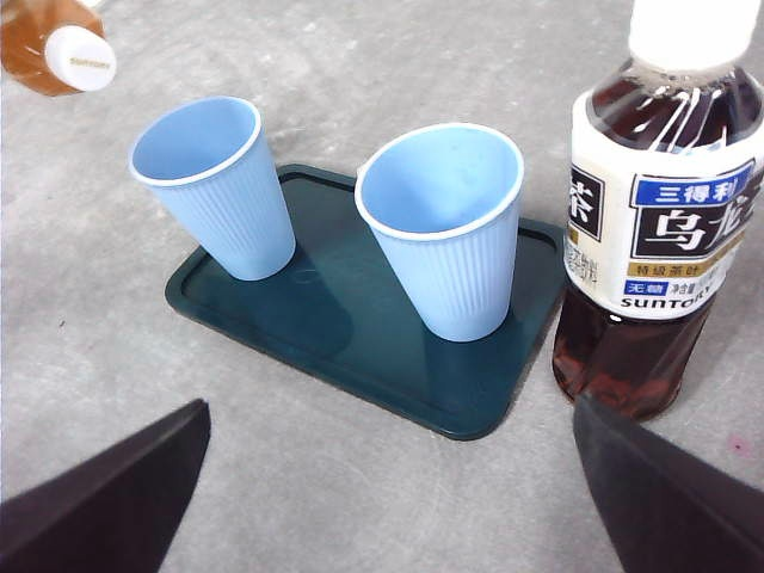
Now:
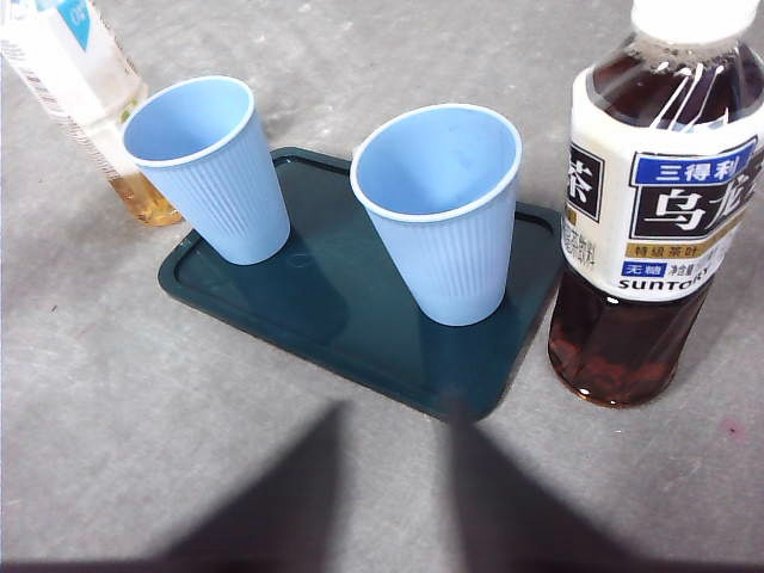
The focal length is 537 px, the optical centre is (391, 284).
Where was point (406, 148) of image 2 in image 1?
[410, 167]
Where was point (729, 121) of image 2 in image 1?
[727, 143]
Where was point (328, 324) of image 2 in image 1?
[333, 339]
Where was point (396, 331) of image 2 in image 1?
[401, 347]
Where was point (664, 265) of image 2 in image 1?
[666, 284]
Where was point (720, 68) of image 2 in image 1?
[717, 93]
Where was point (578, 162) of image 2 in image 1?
[579, 183]
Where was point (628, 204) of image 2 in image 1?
[629, 225]
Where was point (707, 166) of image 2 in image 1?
[706, 188]
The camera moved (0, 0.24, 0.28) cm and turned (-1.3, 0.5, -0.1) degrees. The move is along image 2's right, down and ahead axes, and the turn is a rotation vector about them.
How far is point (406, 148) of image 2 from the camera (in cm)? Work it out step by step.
Match in image 1: (410, 167)
Lens distortion: small
With the camera's turn undone = (410, 167) rotated by (1.3, -0.5, 0.1) degrees = (406, 154)
Shift in y = 154 - 148 = 6 px, too small to triangulate
Estimated depth ~ 29.2 cm
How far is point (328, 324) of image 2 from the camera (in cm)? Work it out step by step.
Match in image 1: (333, 339)
Lens distortion: small
With the camera's turn undone = (333, 339) rotated by (1.3, -0.5, 0.1) degrees = (328, 327)
Shift in y = 327 - 324 = 3 px, too small to triangulate
Estimated depth ~ 34.6 cm
